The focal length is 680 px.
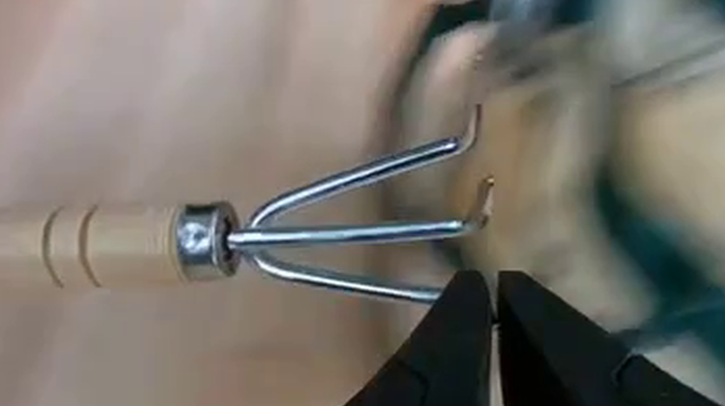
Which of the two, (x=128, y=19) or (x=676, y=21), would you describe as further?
(x=128, y=19)

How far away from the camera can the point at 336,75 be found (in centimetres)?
33.0

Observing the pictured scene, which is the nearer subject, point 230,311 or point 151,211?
point 151,211

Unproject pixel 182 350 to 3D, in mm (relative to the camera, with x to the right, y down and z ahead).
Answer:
(-60, 50, 238)

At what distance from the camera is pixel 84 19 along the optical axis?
0.932ft

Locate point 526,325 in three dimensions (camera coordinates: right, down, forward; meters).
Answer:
(0.020, 0.015, 0.083)

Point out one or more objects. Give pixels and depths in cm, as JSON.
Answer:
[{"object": "wooden-handled metal three-tine rake", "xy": [194, 238], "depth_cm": 13.3}]

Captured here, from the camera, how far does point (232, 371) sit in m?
0.24

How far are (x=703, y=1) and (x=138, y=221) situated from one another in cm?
20.2

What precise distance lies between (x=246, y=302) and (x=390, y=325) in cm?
5.9

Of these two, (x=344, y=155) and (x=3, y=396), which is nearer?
(x=3, y=396)

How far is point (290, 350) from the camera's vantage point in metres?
0.26

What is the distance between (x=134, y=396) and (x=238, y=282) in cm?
5.3

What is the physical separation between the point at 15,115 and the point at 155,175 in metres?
0.05

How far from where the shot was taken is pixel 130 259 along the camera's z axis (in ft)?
0.44

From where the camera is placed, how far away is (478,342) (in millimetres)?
78

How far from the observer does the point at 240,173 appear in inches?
11.07

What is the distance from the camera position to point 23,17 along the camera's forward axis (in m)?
0.27
